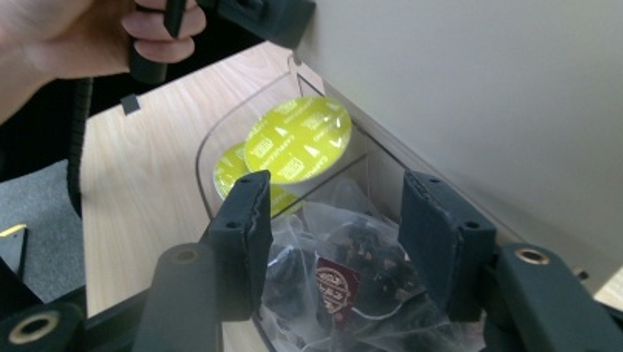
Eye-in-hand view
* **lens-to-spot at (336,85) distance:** 15.5 centimetres
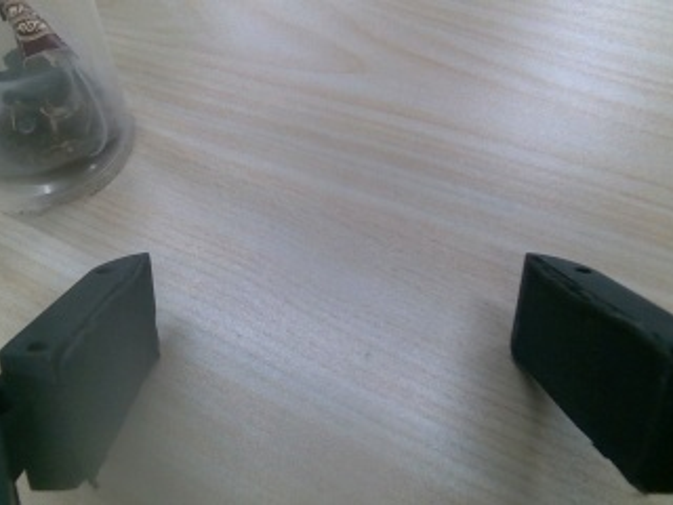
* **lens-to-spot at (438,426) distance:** 10.2 centimetres
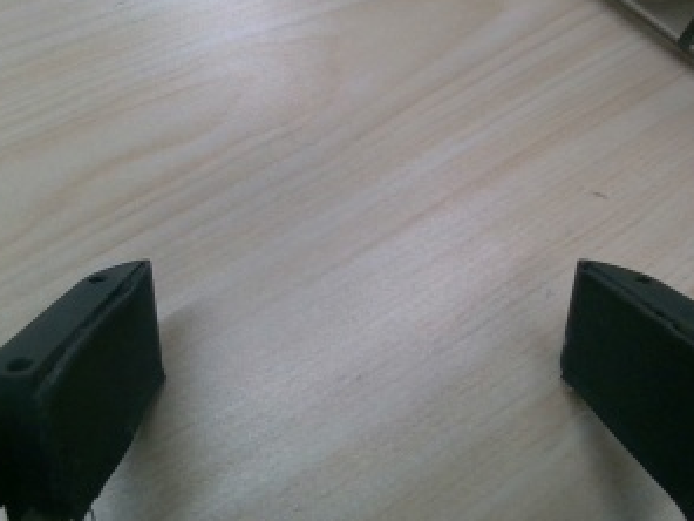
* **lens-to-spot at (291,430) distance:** 9.6 centimetres
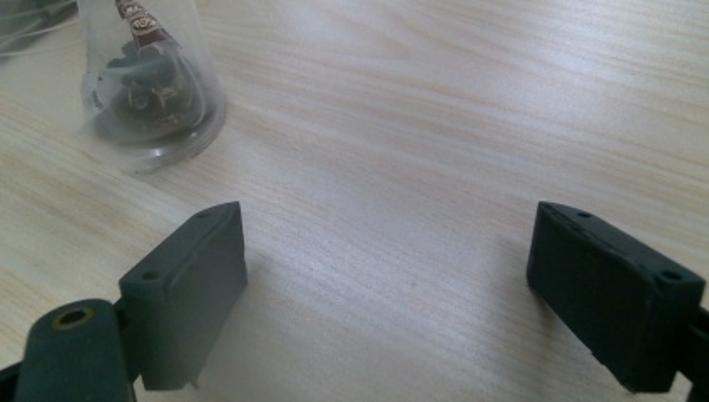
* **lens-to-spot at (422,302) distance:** 10.4 centimetres
